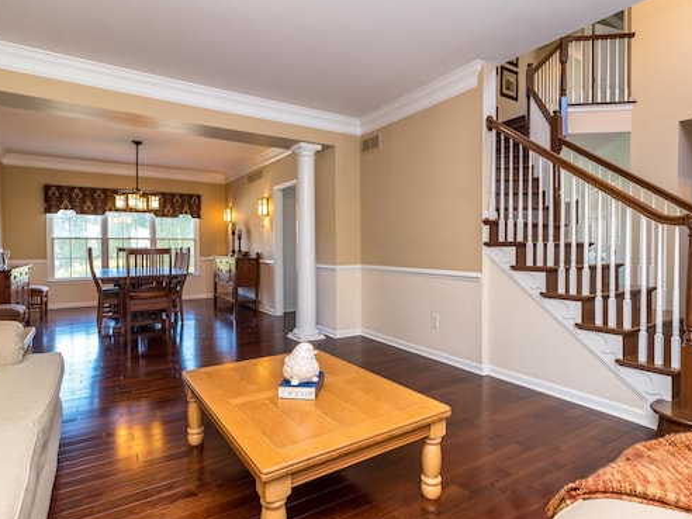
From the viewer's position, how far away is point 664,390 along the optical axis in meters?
2.42

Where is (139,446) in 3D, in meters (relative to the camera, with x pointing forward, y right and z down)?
(2.19, -1.15, 1.04)

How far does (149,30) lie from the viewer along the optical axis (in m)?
2.71

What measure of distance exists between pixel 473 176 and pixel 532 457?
224 cm

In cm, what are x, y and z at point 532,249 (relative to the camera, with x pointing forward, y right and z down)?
(313, 146, -8)

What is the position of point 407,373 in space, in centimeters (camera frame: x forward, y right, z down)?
(345, 53, 99)

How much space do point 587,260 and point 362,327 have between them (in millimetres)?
2692

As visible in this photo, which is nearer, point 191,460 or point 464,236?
point 191,460

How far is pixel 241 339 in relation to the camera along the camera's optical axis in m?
4.61

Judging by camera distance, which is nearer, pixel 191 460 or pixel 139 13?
pixel 191 460

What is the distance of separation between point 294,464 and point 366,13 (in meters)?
2.65

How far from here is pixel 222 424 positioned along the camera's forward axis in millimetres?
1564

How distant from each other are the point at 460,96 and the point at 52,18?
3.16 m

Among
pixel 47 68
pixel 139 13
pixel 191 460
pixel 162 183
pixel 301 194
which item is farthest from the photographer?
pixel 162 183

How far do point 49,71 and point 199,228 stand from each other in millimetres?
5122

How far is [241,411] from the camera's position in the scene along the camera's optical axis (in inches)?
65.5

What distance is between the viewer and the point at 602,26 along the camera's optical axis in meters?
6.30

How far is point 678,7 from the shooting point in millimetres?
4456

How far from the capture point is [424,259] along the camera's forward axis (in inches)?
157

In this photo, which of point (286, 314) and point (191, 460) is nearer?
point (191, 460)

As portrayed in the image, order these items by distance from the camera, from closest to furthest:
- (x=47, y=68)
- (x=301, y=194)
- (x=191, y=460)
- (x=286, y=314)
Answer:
(x=191, y=460)
(x=47, y=68)
(x=301, y=194)
(x=286, y=314)

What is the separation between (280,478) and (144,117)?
3.40m

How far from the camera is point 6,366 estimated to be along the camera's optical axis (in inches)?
80.9
